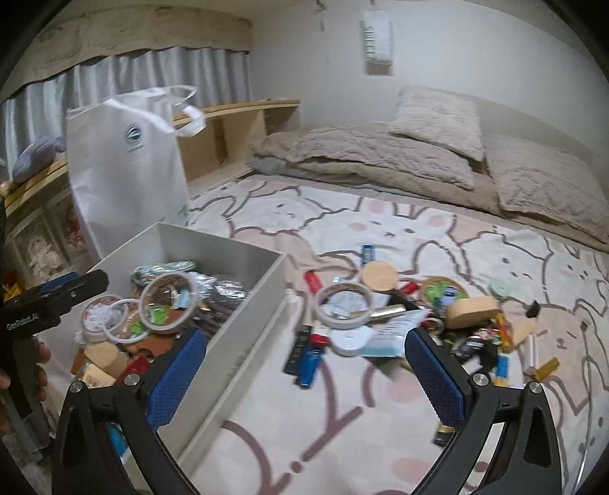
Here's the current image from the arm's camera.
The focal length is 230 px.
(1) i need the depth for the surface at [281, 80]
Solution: 103.2 centimetres
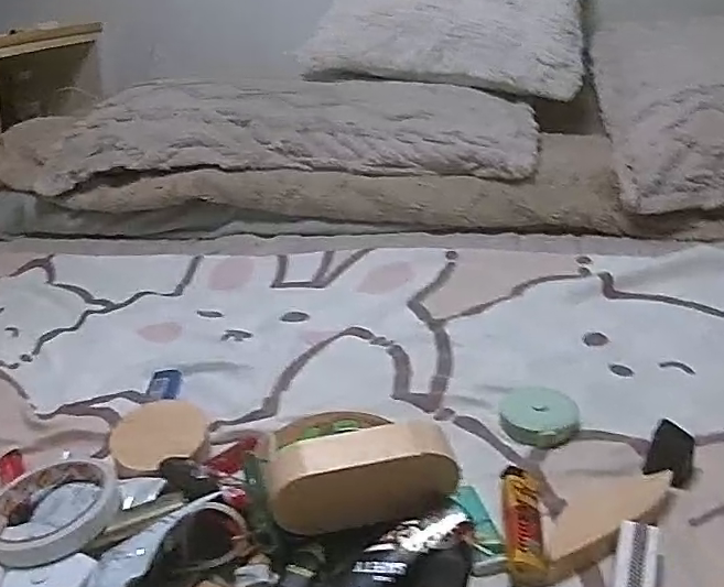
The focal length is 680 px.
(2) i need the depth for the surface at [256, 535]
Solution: 31.5 centimetres
